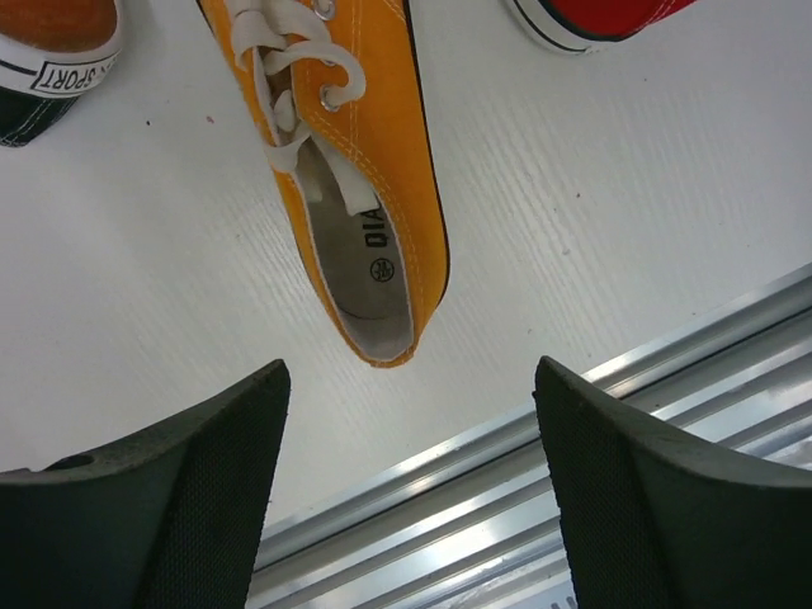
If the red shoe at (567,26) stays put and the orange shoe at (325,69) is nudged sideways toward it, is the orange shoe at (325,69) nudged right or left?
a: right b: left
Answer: a
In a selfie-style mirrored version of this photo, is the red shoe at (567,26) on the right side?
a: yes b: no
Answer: b
